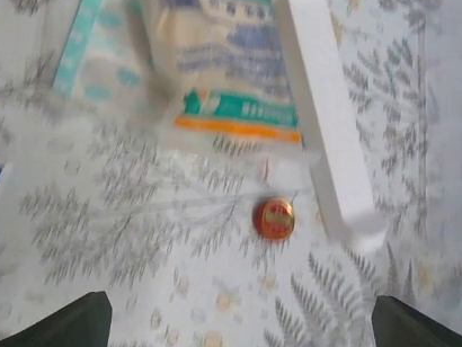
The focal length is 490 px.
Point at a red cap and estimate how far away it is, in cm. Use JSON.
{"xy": [274, 216], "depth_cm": 28.7}
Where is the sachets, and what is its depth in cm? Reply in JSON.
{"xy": [231, 58], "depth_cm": 24.2}
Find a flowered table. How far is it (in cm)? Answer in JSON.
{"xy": [143, 252], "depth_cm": 25.0}
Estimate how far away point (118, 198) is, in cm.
24.4
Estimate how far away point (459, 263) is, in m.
0.391
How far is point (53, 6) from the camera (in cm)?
22.9
